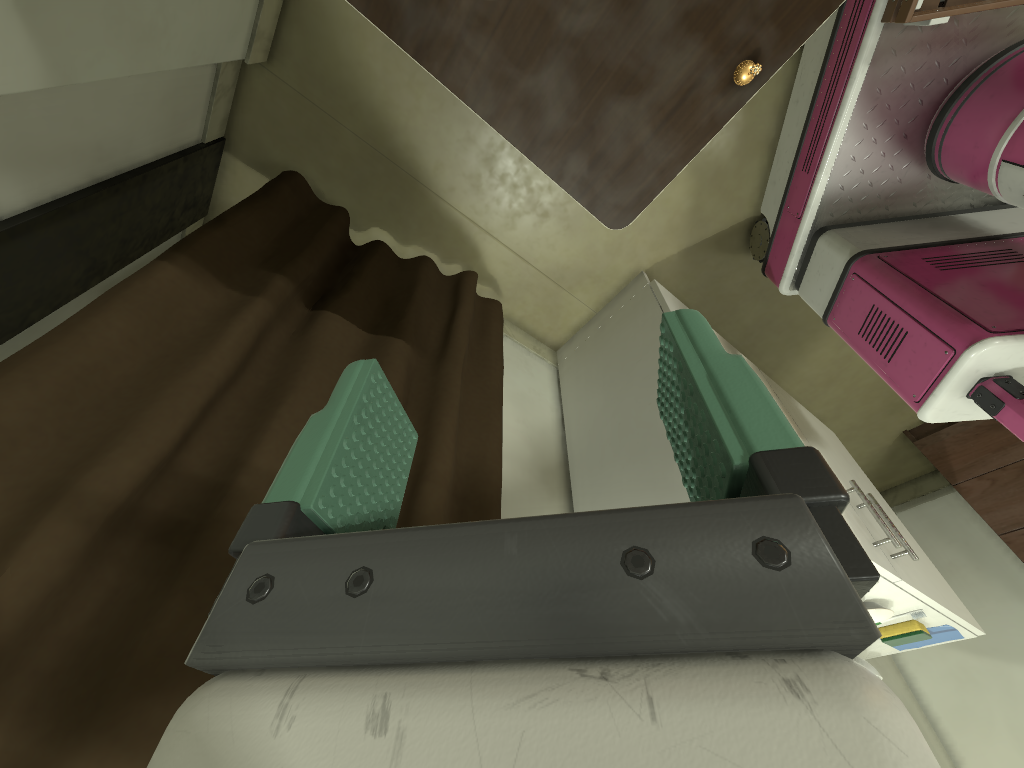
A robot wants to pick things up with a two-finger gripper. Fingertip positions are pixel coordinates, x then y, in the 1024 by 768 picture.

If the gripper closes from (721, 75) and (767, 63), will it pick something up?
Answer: Yes

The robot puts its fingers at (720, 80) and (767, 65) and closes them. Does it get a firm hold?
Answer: Yes

